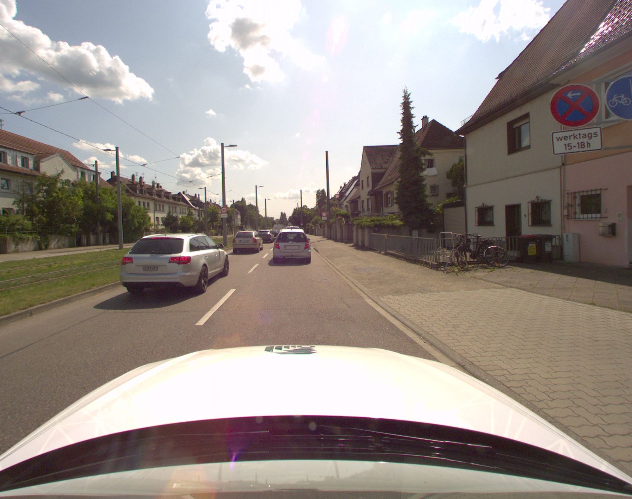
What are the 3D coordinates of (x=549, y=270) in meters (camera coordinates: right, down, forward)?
(6.44, 0.54, 9.40)

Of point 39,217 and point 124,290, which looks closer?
point 124,290

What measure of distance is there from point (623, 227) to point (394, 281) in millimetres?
6593

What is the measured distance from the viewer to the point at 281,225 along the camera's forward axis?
2509 inches

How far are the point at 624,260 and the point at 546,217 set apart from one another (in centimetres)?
324

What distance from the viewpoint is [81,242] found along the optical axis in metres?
34.2

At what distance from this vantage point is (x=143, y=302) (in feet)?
20.8

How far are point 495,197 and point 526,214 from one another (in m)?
2.03

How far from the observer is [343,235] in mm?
29986

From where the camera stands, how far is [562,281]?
790 centimetres

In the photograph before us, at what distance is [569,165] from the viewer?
434 inches

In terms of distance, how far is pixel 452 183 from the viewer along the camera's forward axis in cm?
2547

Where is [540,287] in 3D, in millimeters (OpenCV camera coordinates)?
(4779, 785, 7266)

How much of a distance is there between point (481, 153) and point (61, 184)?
40.5 m

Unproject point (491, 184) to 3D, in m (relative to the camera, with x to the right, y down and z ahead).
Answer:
(7.94, -2.97, 14.88)

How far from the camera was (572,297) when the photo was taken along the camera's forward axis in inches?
250

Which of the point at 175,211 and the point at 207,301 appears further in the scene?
the point at 175,211

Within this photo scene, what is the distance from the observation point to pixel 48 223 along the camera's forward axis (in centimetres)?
3048

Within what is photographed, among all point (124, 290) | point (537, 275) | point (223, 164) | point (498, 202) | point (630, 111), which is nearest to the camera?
point (630, 111)

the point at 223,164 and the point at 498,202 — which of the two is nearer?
the point at 498,202

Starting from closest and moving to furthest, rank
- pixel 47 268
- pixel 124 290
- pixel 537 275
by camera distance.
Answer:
1. pixel 124 290
2. pixel 537 275
3. pixel 47 268

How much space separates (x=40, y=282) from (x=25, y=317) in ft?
14.5

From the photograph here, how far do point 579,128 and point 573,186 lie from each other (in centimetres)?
800
